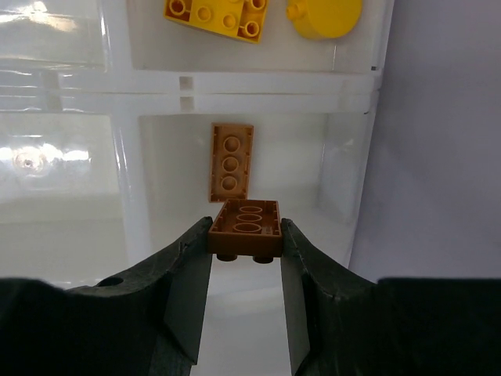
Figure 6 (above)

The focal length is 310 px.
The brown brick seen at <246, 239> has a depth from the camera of 12.9 cm.
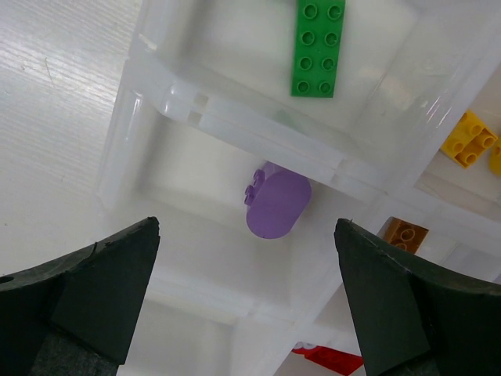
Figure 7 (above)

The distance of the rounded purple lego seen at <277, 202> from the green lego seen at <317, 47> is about 11.4 cm.
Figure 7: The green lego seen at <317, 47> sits 21.1 cm from the camera.
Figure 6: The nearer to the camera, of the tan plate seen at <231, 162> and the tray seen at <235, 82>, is the tray.
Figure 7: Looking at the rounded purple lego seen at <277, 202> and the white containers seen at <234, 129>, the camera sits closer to the white containers.
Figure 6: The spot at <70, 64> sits 20.9 cm from the camera.
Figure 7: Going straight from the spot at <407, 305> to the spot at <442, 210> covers 13.3 cm.
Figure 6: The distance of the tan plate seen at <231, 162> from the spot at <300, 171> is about 6.5 cm.
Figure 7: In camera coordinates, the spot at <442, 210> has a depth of 18.6 cm.
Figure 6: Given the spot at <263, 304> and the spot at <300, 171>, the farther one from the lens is the spot at <263, 304>.
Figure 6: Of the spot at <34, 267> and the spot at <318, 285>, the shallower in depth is the spot at <318, 285>.
